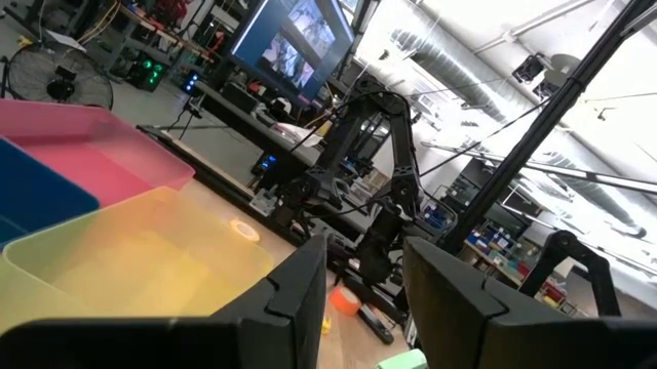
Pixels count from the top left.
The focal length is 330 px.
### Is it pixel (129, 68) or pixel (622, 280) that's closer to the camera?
The nearer to the camera, of pixel (129, 68) and pixel (622, 280), is pixel (129, 68).

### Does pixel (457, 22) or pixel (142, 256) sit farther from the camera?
Out of pixel (457, 22) and pixel (142, 256), the one further from the camera is pixel (457, 22).

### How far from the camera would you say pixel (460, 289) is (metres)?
Relative to the camera, pixel (460, 289) sits at a depth of 0.07 meters.

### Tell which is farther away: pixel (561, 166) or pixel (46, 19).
Between pixel (561, 166) and pixel (46, 19), the object deeper in the scene is pixel (561, 166).

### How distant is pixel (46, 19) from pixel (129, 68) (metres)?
Pixel (129, 68) and pixel (46, 19) sit about 0.79 meters from each other.

